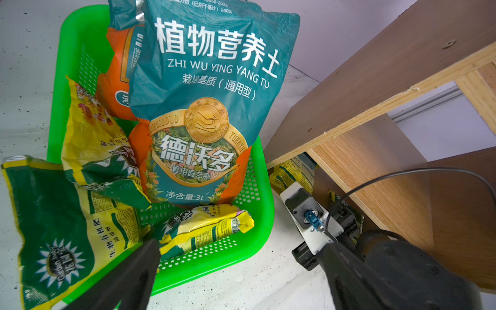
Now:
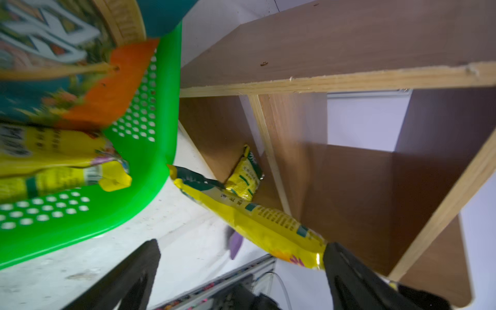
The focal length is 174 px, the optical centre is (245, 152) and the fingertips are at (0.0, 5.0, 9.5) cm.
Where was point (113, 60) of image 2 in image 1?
[237, 162]
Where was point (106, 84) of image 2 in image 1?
[235, 174]
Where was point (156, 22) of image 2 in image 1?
[250, 140]
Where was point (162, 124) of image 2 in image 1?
[262, 186]
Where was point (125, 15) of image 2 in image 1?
[240, 143]
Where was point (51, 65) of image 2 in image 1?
[219, 173]
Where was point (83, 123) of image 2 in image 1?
[227, 198]
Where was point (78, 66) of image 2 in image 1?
[227, 170]
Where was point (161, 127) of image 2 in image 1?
[261, 189]
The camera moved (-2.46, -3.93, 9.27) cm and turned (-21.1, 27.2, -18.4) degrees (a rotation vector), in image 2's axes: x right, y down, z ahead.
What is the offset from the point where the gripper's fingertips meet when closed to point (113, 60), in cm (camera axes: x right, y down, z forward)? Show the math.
Same point in image 1: (237, 162)
Lens distortion: small
With the camera's turn undone = (237, 162) rotated by (21.1, -27.2, 18.4) degrees = (151, 73)
Shift in x = 151 - 113 = 38 px
Pixels from centre = 151 - 245 = -94 px
Depth = (focal length * move right - pixels from centre * move ahead) / shift = (174 * (-2.46) - (-94) * 9.27) / 38 = (-428.04 - (-871.38)) / 38 = 443.34 / 38 = 11.7 cm
Right of the camera ≈ -8.9 cm
Down from the camera ≈ -5.8 cm
Offset = (right, down, depth) - fingertips = (-8.9, -5.8, 11.7) - (0.0, 5.0, 9.5) = (-8.9, -10.8, 2.2) cm
Is that point where the fingertips would close? no
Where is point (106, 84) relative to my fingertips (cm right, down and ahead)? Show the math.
Same point in image 1: (235, 174)
Lens distortion: small
With the camera's turn undone = (235, 174) rotated by (21.1, -27.2, 18.4) degrees = (145, 86)
Shift in x = 145 - 106 = 39 px
Pixels from centre = 145 - 245 = -100 px
Depth = (focal length * move right - pixels from centre * move ahead) / shift = (174 * (-2.46) - (-100) * 9.27) / 39 = (-428.04 - (-927)) / 39 = 498.96 / 39 = 12.8 cm
Right of the camera ≈ -10.2 cm
Down from the camera ≈ -4.7 cm
Offset = (right, down, depth) - fingertips = (-10.2, -4.7, 12.8) - (0.0, 5.0, 9.5) = (-10.2, -9.7, 3.3) cm
Is that point where the fingertips would close? no
